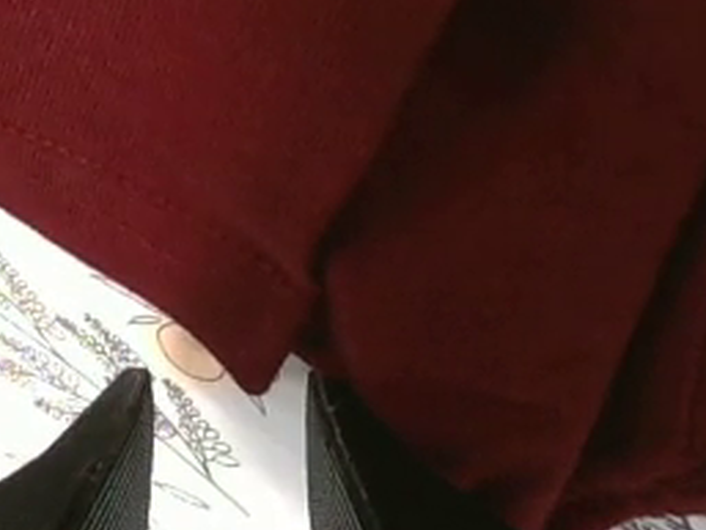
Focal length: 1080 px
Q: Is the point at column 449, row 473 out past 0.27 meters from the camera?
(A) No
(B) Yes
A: (A) No
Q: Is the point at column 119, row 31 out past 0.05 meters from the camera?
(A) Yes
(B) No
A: (A) Yes
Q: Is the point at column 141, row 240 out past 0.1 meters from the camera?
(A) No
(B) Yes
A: (B) Yes
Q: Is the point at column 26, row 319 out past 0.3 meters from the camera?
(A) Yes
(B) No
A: (B) No
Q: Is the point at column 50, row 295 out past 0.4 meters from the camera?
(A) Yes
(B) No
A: (B) No
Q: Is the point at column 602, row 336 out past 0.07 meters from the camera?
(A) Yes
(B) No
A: (A) Yes
